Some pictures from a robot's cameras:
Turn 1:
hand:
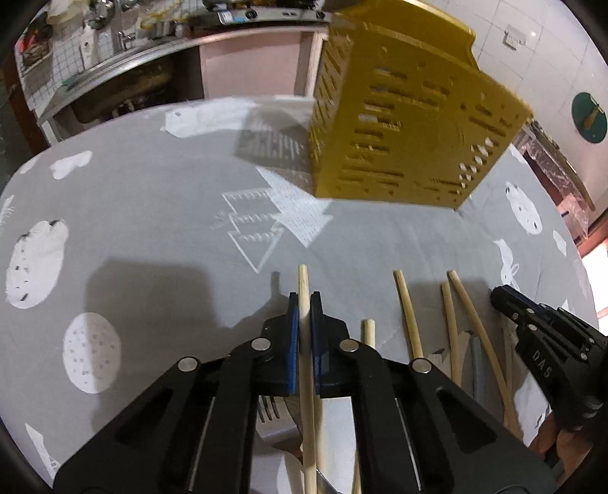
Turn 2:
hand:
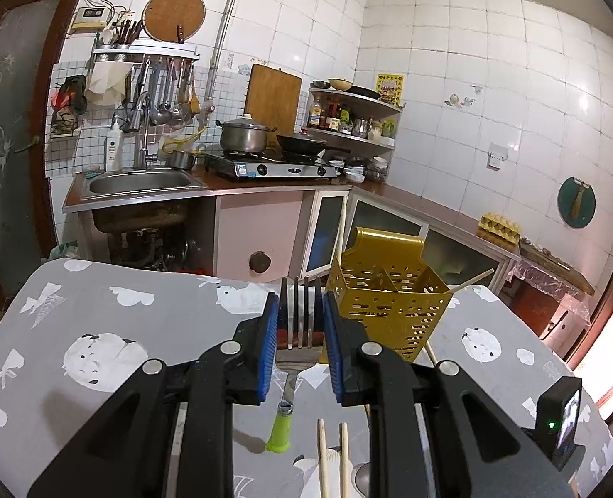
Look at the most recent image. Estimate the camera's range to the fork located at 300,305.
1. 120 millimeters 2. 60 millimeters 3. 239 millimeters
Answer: 1.
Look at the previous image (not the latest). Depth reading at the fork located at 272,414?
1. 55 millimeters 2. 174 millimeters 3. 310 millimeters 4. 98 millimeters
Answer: 4.
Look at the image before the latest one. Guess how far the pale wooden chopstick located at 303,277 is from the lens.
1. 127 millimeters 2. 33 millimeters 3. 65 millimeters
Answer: 1.
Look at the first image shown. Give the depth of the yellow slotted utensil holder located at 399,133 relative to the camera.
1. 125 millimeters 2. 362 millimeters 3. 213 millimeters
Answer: 1.
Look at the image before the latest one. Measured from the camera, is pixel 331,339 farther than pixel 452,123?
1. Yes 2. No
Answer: 2.
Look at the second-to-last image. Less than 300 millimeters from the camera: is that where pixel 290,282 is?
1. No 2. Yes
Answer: 2.
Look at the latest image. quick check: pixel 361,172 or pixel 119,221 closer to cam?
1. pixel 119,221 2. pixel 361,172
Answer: 1.
